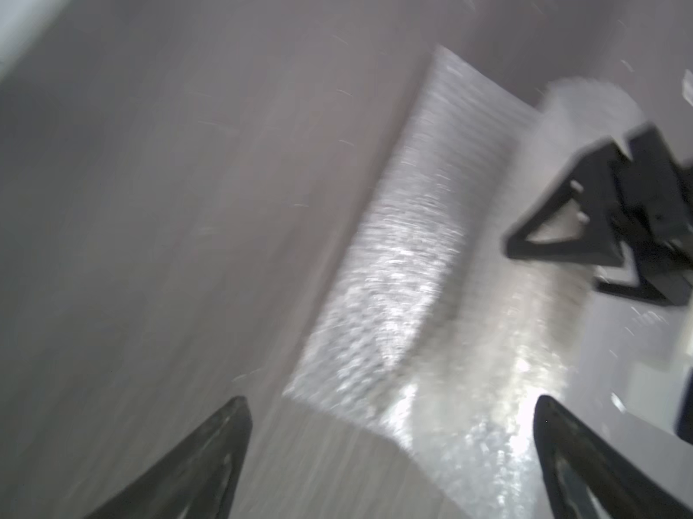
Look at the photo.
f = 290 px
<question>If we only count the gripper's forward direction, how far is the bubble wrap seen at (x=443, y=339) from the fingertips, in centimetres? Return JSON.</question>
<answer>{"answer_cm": 12.3}</answer>
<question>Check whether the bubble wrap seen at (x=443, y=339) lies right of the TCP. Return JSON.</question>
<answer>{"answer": true}</answer>
